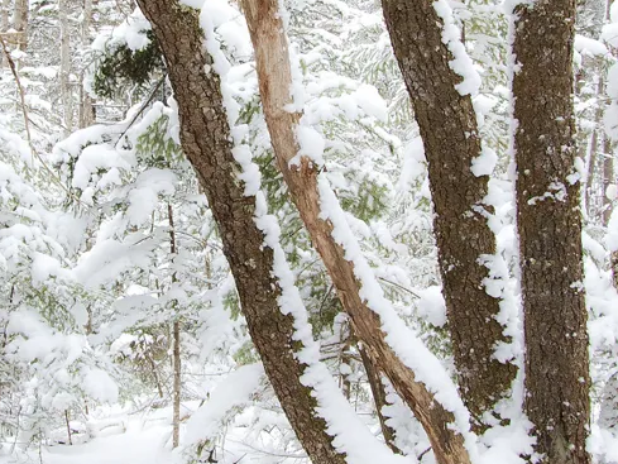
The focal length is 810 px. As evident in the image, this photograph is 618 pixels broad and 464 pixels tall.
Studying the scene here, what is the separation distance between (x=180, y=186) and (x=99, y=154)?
0.72 meters

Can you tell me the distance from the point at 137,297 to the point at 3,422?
2078 mm

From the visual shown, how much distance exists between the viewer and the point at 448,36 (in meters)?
3.24

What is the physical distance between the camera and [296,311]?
3.47 meters

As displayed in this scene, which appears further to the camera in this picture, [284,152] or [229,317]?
[229,317]

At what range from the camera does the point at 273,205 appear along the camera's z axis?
5.24 meters

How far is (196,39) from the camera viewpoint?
3064 mm

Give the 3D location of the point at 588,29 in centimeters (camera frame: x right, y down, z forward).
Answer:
(521, -388, 1576)

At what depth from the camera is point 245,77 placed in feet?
18.7

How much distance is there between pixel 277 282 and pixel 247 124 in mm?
789

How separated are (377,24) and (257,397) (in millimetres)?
4931

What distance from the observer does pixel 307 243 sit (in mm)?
5020

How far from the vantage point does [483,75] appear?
777 centimetres

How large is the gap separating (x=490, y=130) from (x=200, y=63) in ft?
16.6

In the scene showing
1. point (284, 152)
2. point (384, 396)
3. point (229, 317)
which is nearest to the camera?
point (284, 152)

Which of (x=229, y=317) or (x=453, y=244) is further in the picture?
(x=229, y=317)

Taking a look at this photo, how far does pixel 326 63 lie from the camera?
31.6 ft

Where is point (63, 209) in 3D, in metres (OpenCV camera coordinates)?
(-2.62, -0.25, 8.41)

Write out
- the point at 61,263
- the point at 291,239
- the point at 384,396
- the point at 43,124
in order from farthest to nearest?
the point at 43,124 → the point at 61,263 → the point at 291,239 → the point at 384,396

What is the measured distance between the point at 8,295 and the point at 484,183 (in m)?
4.99

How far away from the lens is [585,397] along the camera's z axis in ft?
11.3

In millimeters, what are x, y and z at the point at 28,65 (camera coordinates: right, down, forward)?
(-6246, -3692, 17141)
